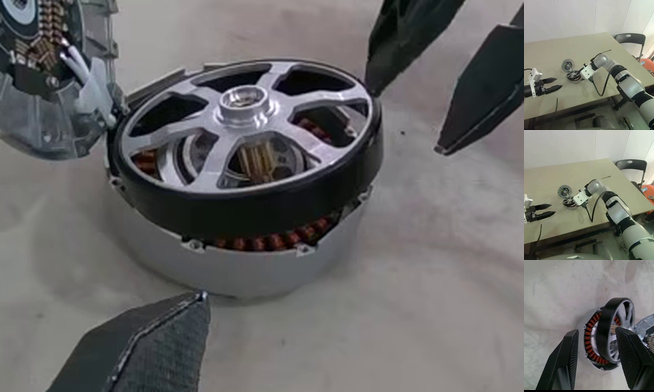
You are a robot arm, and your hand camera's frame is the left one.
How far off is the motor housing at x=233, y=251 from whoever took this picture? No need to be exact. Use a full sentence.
The motor housing at x=233, y=251 is at a depth of 8 inches.

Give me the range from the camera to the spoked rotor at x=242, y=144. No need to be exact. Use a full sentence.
The spoked rotor at x=242, y=144 sits 8 inches from the camera.

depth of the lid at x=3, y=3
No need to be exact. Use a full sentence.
The distance from the camera to the lid at x=3, y=3 is 7 inches.

